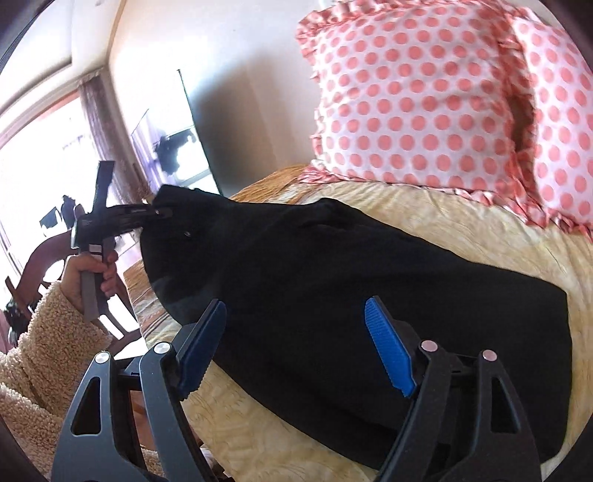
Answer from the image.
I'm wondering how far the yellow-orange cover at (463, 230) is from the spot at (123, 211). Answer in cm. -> 46.0 centimeters or so.
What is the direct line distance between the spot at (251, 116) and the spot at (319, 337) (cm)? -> My estimate is 81.9 centimeters.
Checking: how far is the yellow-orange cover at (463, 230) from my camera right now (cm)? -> Approximately 24.9 centimeters.
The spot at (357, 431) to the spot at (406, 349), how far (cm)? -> I get 9.3 centimeters.
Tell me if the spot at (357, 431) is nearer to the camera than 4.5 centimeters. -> nope
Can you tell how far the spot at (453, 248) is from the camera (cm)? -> About 23.2 centimeters from the camera.
